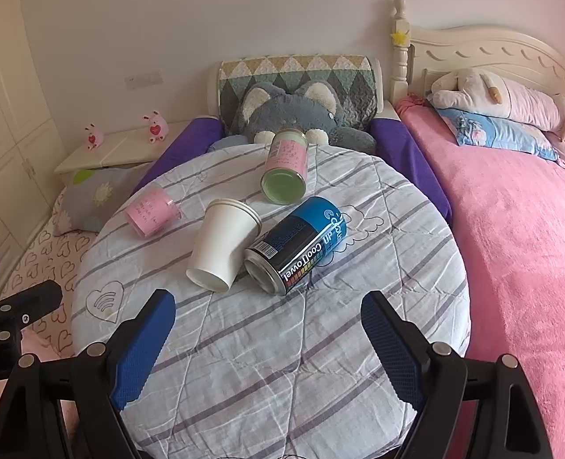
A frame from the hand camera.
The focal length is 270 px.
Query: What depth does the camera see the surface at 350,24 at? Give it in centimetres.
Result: about 92.1 centimetres
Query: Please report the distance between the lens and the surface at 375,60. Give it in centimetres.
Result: about 97.0 centimetres
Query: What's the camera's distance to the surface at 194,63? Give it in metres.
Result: about 1.122 metres
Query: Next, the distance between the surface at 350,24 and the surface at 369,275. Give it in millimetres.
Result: about 1149 millimetres
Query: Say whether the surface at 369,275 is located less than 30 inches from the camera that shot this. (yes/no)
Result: yes
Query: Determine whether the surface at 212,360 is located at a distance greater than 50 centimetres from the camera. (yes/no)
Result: no
